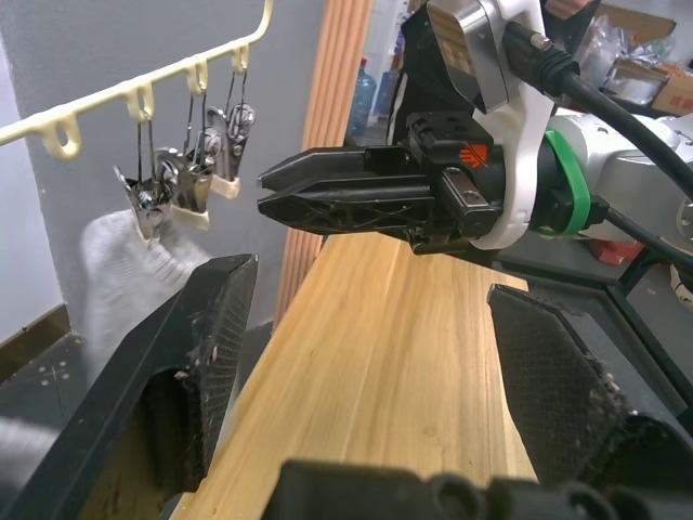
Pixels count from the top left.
- distance from camera to the surface at 678,224: 187 mm
- the surface at 586,449 distance to camera: 65 mm
- the surface at 478,87 camera depth: 148 mm
- the surface at 209,359 compared to the surface at 308,286, nearer: The surface at 209,359
- lens-to-surface at 214,496 distance: 240 mm
- depth to the surface at 330,412: 303 mm
